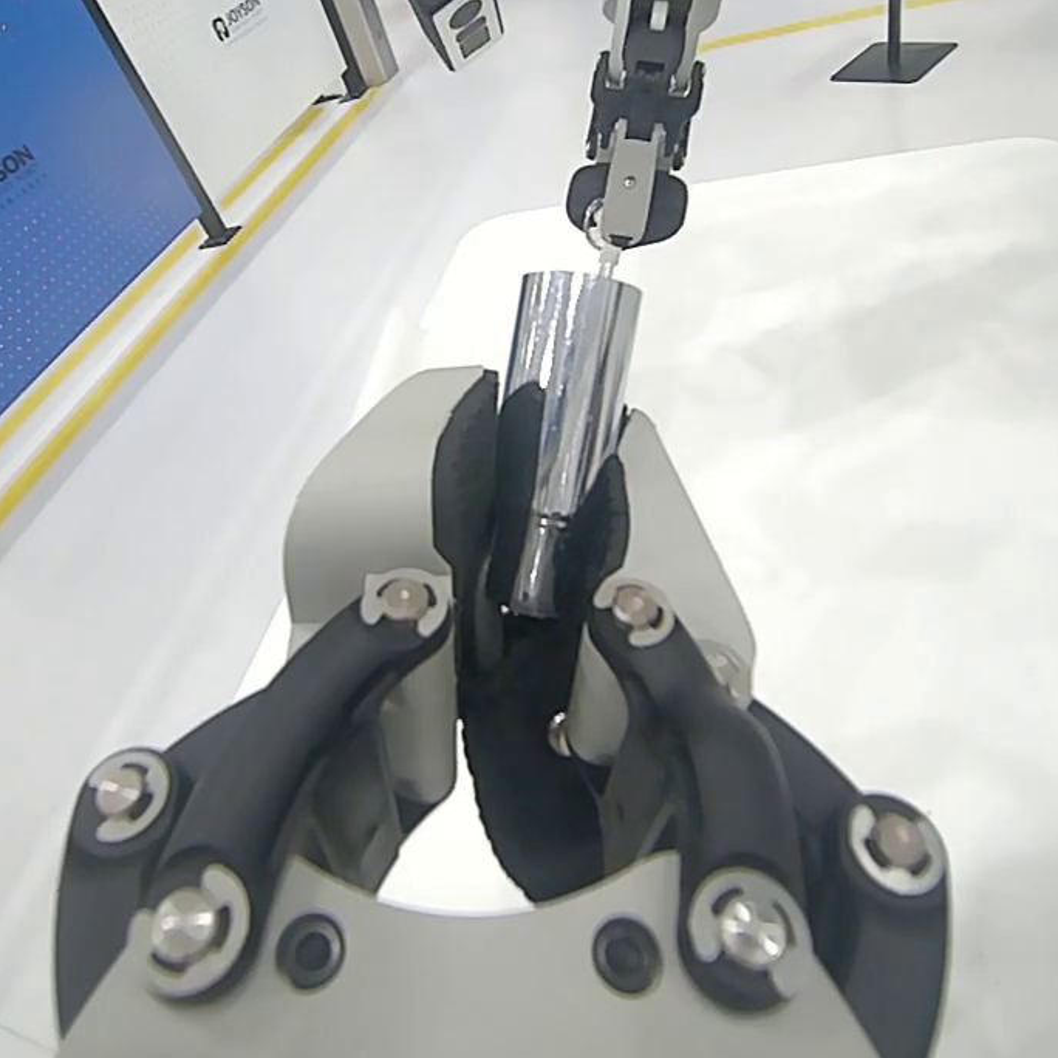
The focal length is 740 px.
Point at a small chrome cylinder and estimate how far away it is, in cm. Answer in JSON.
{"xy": [562, 416], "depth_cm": 10.9}
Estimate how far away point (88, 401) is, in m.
2.283
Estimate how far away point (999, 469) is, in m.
0.431
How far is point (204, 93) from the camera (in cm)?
292.2
